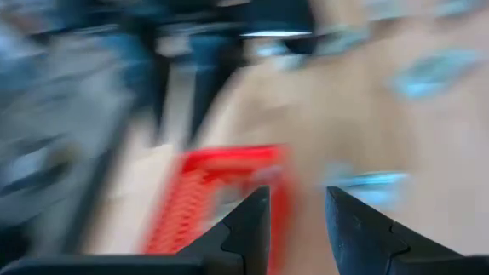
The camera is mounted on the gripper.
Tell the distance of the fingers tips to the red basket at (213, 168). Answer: 17.3cm
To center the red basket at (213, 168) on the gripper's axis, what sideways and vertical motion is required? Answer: 6.9cm left, 5.3cm down
